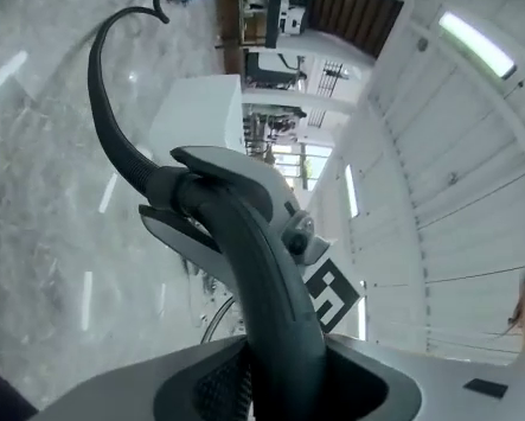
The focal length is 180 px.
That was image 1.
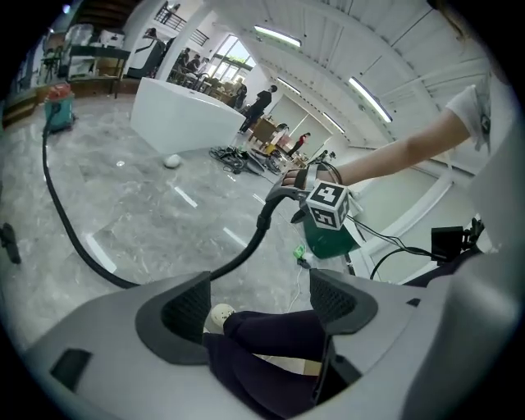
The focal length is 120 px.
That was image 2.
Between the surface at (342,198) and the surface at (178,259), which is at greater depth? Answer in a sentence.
The surface at (178,259) is farther.
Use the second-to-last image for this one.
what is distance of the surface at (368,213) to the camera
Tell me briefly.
Depth: 10.4 feet.
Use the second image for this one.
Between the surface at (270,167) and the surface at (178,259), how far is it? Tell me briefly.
Looks like 7.5 feet.
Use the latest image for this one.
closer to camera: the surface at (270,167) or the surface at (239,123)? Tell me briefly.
the surface at (239,123)
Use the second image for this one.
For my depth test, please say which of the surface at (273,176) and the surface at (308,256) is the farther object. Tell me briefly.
Probably the surface at (273,176).
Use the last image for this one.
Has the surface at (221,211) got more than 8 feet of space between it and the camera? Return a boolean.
false
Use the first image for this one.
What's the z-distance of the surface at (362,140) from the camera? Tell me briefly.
Depth: 11.9 feet.
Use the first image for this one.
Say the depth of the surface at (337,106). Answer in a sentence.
The depth is 11.2 feet.
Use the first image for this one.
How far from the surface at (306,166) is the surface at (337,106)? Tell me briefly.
roughly 8.2 feet
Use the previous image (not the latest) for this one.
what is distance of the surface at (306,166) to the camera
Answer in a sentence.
The depth is 19.0 feet.
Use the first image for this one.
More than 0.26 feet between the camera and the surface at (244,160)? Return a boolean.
true
